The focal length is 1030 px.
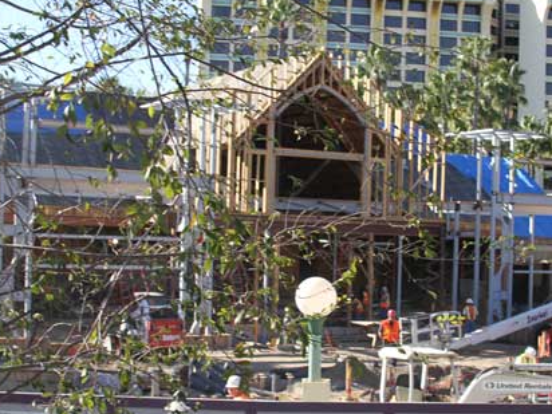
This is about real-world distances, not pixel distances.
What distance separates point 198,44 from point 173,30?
0.28 meters

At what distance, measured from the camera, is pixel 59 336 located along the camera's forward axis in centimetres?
786

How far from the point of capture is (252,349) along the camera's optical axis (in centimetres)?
534

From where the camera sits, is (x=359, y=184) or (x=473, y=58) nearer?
(x=473, y=58)

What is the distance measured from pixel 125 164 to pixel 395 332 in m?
17.4

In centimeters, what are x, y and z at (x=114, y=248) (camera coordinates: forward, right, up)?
(575, -90, -23)

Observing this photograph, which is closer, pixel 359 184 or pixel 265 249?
pixel 265 249

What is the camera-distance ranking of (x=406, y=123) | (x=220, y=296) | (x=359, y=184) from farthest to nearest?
(x=359, y=184) > (x=406, y=123) > (x=220, y=296)

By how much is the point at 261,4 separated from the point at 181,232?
1749 mm

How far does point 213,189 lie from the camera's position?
487cm

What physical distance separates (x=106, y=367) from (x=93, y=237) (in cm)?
90

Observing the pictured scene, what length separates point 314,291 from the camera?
909 centimetres

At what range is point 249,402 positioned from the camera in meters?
8.01

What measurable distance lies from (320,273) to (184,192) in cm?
2747

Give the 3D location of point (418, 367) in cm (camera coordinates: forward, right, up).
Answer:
(1652, 231, -260)

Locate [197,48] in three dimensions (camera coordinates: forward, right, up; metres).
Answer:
(5.54, -0.42, 0.85)

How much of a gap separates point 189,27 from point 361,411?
3.81m

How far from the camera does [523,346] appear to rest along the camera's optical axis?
26696 millimetres

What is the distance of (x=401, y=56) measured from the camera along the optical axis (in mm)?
5857

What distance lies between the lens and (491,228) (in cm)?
2770

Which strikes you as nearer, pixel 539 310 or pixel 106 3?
pixel 106 3

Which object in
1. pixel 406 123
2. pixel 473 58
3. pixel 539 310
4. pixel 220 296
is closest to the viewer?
pixel 220 296

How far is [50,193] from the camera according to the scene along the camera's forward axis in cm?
542
